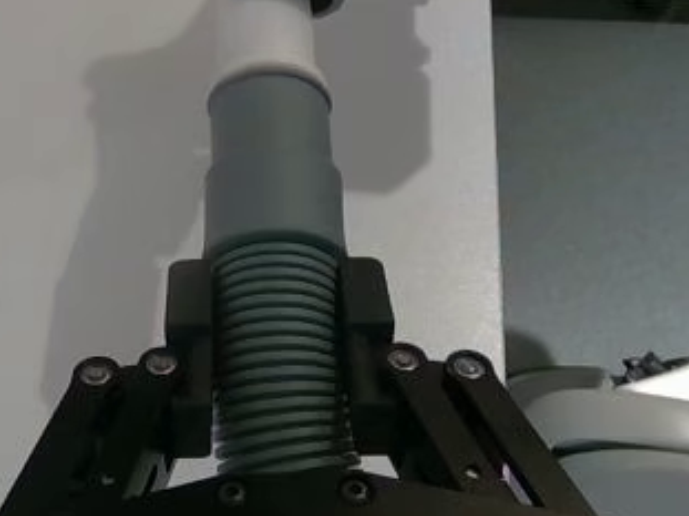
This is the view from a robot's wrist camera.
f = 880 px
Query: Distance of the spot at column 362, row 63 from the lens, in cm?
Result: 35.1 cm from the camera.
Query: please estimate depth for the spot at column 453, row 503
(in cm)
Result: About 13.0 cm from the camera.
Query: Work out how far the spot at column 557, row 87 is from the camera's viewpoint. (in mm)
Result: I'd say 1574 mm.
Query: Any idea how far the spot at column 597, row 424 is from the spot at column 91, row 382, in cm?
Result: Looks like 74.0 cm.
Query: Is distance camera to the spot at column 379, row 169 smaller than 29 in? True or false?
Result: true
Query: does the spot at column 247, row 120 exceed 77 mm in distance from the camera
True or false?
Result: true
